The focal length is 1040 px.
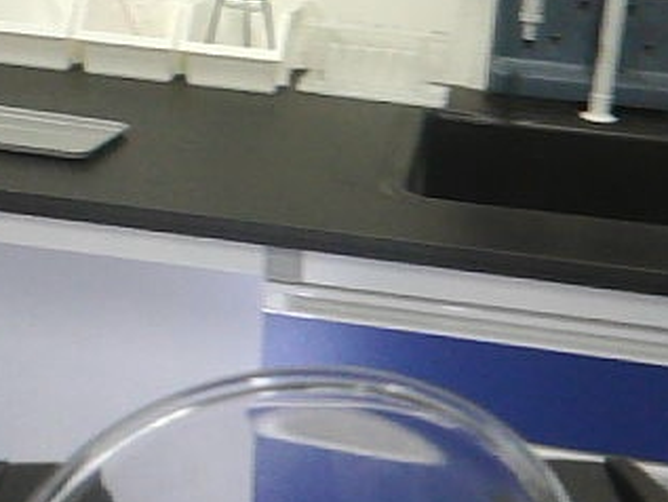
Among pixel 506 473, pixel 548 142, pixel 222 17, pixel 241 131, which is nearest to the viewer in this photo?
pixel 506 473

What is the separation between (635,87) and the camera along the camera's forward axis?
1.59m

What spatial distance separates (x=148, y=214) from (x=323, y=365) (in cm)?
23.2

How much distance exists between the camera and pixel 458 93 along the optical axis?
1.62 meters

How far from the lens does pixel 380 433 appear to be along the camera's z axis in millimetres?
116

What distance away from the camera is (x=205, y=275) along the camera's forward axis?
1.44 metres

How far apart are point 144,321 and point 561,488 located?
1406 millimetres

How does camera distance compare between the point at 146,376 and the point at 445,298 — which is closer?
the point at 445,298

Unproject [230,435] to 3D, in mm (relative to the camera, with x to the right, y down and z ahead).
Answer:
(-12, 21, 119)

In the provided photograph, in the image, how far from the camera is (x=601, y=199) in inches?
59.15

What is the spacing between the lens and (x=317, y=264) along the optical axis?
103.9 cm

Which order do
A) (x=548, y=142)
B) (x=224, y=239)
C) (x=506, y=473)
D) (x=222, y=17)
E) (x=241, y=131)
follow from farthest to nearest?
1. (x=222, y=17)
2. (x=548, y=142)
3. (x=241, y=131)
4. (x=224, y=239)
5. (x=506, y=473)

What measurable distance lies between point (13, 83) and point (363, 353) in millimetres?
714

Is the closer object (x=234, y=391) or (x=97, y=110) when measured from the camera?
(x=234, y=391)

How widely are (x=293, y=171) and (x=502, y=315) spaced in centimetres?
30.1

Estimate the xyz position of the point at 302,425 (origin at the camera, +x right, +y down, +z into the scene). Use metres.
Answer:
(-0.004, 0.020, 0.118)

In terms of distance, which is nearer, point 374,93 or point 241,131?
point 241,131

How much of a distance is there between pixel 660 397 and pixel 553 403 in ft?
0.34

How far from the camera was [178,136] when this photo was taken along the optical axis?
128.1cm

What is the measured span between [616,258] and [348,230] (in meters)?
0.26

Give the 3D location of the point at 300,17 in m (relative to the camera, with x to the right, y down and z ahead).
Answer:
(-0.053, -0.365, 1.633)

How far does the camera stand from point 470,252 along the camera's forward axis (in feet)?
3.30

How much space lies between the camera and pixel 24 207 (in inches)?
41.35
